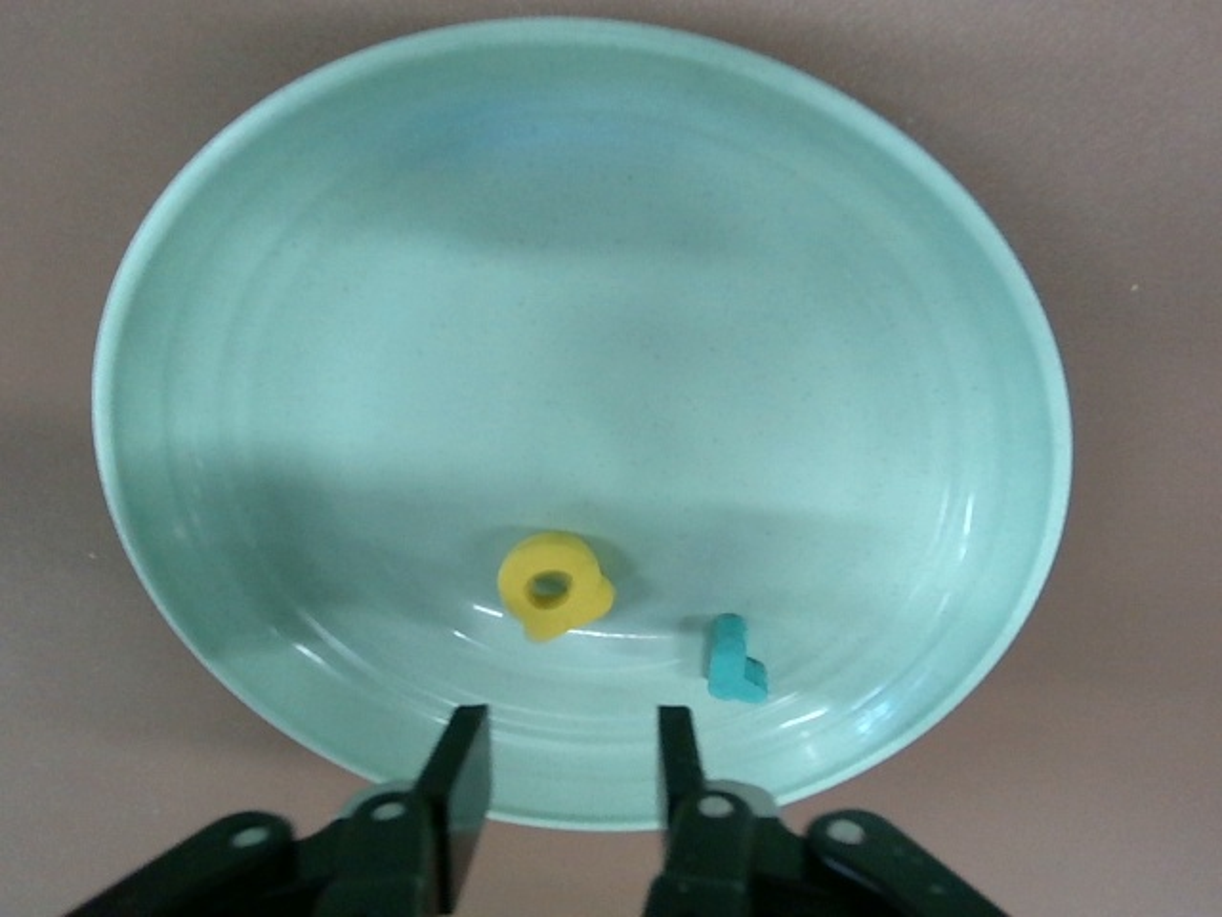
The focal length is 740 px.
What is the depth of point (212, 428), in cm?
15.8
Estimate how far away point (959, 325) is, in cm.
13.7
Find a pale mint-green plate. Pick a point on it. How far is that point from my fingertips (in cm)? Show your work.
Where the fingertips would meet: pixel (570, 746), depth ≈ 16.4 cm
Pale mint-green plate: pixel (604, 281), depth ≈ 14.6 cm
Forward = object depth − fingertip depth = 14.6 − 16.4 = -1.8 cm
Right of the fingertips ≈ 0.8 cm
Down from the fingertips ≈ -9.9 cm
Total distance = √(forward² + right² + down²) = √((-1.8)² + 0.8² + (-9.9)²) = 10.1 cm
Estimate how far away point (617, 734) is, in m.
0.210
